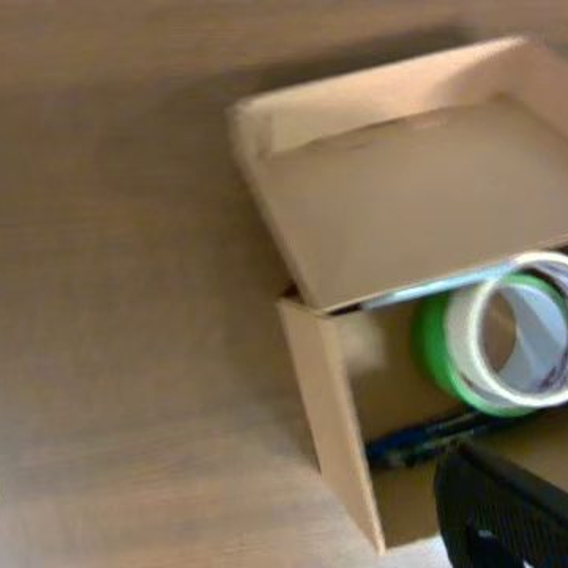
Operator: Mirror the photo across its vertical centre line. From the white tape roll located at [559, 357], which way is the green tape roll located at [429, 344] now, left or right?
Robot: right
Operator: If I poke the right side of the green tape roll located at [429, 344], as seen in the image, does it move closer to the white tape roll located at [559, 357]?
Robot: no
Operator: Would a person facing the camera need to reach to their left to get the cardboard box located at [447, 160]?
Robot: yes
Operator: Would a person facing the camera need to reach to their left to get the cardboard box located at [447, 160]?
Robot: yes
